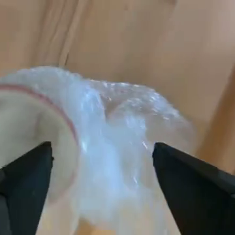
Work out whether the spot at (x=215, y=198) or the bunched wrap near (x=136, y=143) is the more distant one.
the bunched wrap near (x=136, y=143)
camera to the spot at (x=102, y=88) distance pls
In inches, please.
approx. 8.8 inches
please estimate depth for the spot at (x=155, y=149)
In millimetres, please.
approx. 111 millimetres
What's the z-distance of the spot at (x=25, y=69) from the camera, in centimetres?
approx. 20.2 centimetres
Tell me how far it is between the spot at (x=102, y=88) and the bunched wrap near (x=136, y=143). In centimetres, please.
approx. 7.3 centimetres
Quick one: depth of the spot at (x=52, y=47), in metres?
approx. 0.205 metres
